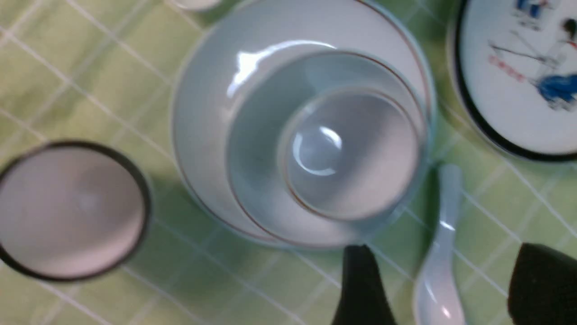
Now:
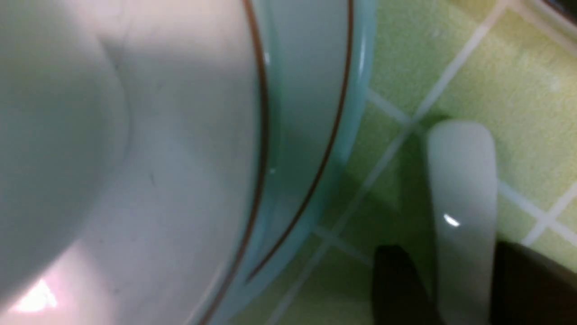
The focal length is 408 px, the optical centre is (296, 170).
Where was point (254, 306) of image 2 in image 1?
[376, 234]
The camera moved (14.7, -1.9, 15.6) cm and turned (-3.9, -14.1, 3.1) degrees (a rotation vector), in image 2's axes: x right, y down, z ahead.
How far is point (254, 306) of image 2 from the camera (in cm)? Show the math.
Same point in image 1: (376, 234)
Lens distortion: small
With the camera's turn undone = (376, 234) rotated by (3.9, 14.1, -3.1) degrees = (490, 202)
Shift in x = 490 - 254 = 236 px
Pixels from centre = 490 - 296 = 194 px
Depth = (focal length * move right - pixels from centre * move ahead) / shift = (408 * 14.7 - 194 * 15.6) / 236 = (5997.6 - 3026.4) / 236 = 2971.2 / 236 = 12.6 cm
